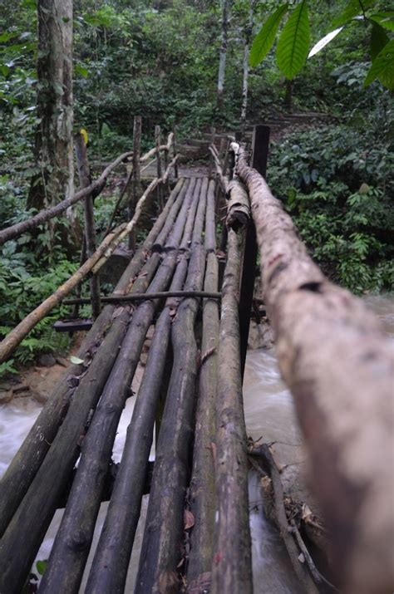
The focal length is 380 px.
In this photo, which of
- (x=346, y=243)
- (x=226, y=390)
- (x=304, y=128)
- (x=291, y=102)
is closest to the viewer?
(x=226, y=390)

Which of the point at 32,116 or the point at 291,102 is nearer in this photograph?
the point at 32,116

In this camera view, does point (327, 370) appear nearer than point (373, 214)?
Yes

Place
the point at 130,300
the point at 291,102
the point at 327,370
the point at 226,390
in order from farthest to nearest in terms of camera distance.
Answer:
the point at 291,102 > the point at 130,300 > the point at 226,390 > the point at 327,370

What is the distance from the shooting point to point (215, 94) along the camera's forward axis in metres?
13.5

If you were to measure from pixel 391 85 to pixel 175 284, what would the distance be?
2103 mm

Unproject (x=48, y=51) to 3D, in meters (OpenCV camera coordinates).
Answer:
(-1.60, -2.65, 4.05)

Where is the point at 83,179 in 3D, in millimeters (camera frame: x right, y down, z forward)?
(-681, -704, 2252)

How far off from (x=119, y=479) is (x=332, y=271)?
222 inches

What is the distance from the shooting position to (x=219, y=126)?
40.9 feet

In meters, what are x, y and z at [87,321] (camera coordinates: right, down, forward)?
(-0.74, 0.16, 2.54)

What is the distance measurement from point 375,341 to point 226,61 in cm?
1628

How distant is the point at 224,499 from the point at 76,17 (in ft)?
16.9

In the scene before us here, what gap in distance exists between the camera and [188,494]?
4.40 feet

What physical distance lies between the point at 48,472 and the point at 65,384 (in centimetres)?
48

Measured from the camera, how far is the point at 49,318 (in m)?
4.12

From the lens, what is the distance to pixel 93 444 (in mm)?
1528

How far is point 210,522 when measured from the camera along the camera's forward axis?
1.22m

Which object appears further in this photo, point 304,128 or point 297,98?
point 297,98

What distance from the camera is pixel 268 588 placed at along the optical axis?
96.6 inches

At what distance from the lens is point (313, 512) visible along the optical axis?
93.0 inches

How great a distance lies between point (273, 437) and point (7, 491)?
2840 millimetres

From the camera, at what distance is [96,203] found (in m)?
6.58
